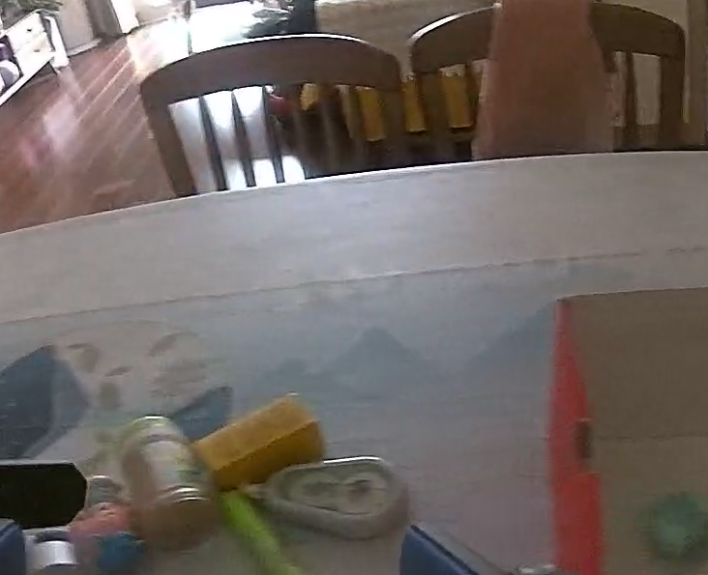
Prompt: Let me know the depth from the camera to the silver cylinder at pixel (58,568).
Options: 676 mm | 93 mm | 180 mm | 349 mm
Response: 349 mm

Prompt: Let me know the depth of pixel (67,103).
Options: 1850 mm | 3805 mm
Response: 3805 mm

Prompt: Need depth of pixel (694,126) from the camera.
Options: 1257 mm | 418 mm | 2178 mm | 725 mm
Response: 2178 mm

